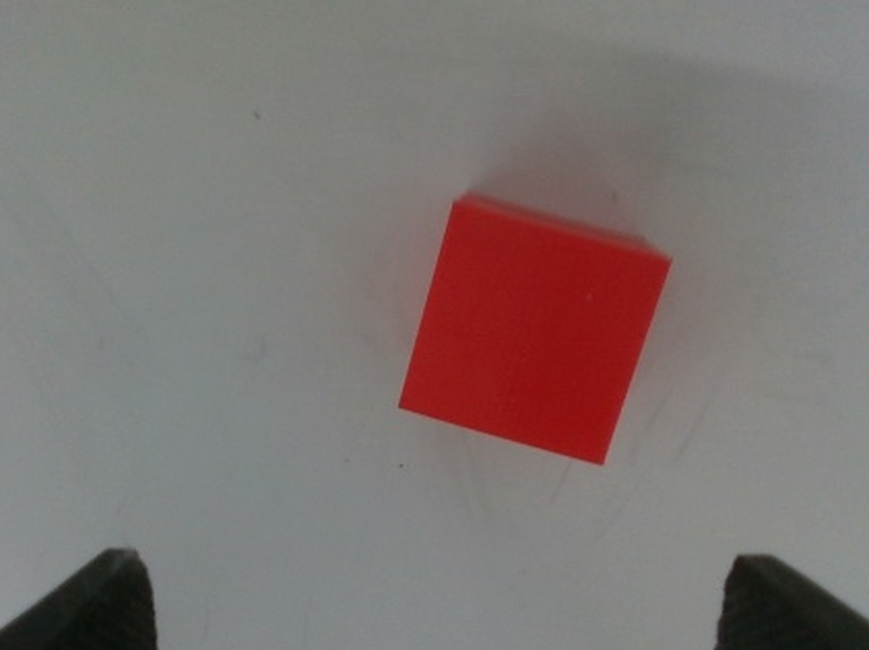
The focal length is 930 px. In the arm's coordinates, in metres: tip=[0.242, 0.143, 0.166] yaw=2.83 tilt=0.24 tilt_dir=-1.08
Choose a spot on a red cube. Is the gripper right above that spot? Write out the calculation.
Red cube: pixel (545, 287)
Going straight down, the gripper lands at: (489, 432)
Offset right in the image ≈ 0.011 m
Offset up in the image ≈ 0.033 m
Image right, in the arm's axes = (cos(yaw), sin(yaw)) = (cos(2.83), sin(2.83)) = (-0.952, 0.307)
Image up, in the arm's axes = (-sin(yaw), cos(yaw)) = (-0.307, -0.952)
Move = offset right × image right + offset up × image up = 0.011 × (-0.952, 0.307) + 0.033 × (-0.307, -0.952) = (-0.021, -0.028) m
Target = tip + move = (0.242, 0.143) + (-0.021, -0.028) = (0.221, 0.115) m
Length of the move = √((-0.021)² + (-0.028)²) = 0.035 m
Lined up (within 0.02 m)? 0.035 ≥ 0.02, so no
